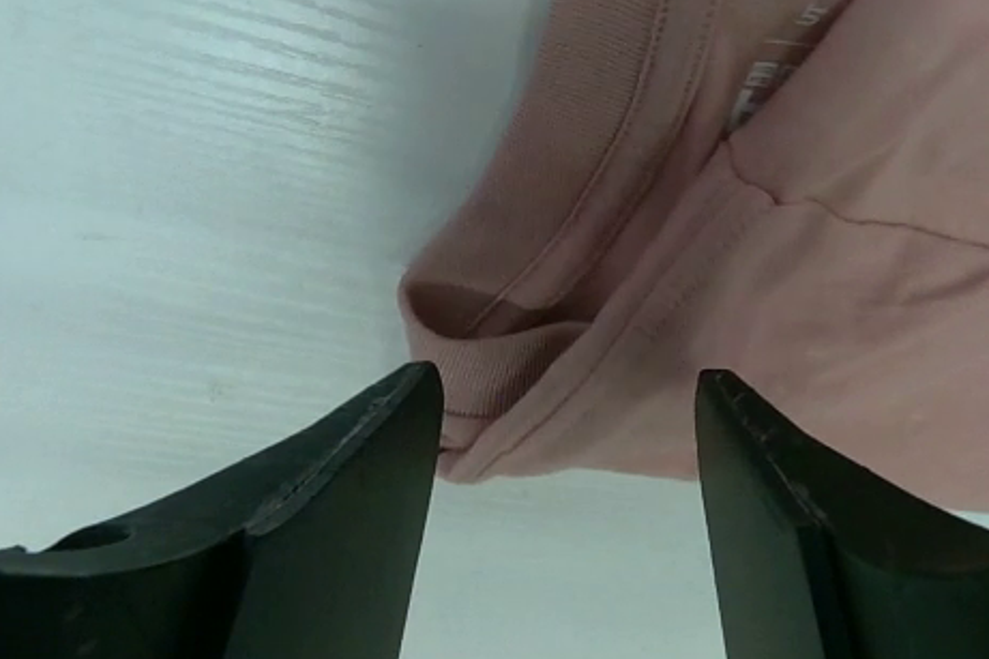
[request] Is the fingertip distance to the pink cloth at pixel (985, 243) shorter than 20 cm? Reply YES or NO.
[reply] YES.
